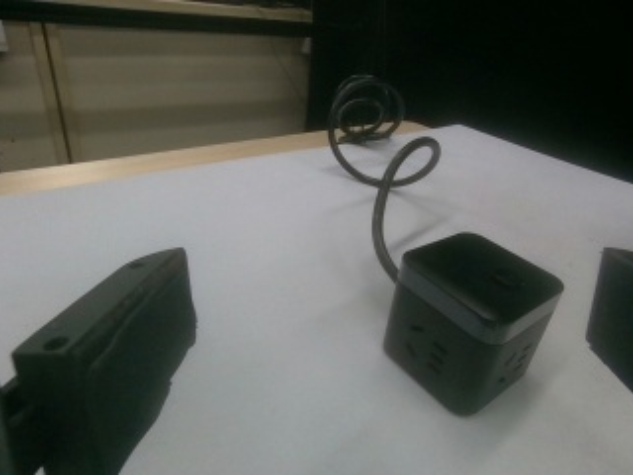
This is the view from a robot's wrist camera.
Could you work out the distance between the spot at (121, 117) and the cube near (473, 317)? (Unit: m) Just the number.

1.501

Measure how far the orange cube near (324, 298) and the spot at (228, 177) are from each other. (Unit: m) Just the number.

Can't see any orange cube.

